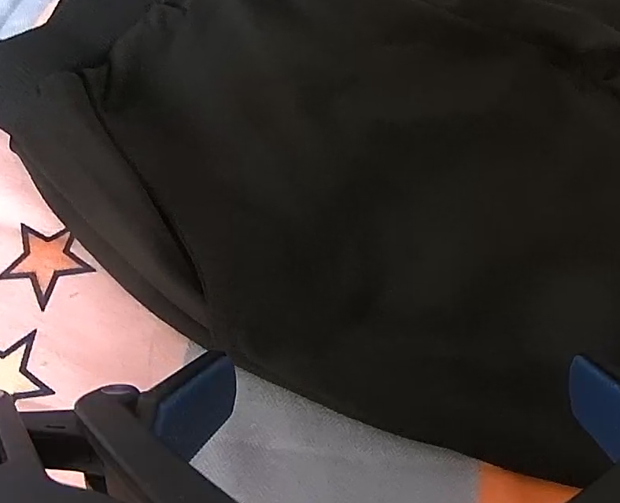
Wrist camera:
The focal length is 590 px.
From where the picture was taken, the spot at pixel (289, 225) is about 0.216 m away.
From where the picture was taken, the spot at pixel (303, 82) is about 0.243 m away.
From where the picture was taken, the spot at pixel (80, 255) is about 0.202 m away.
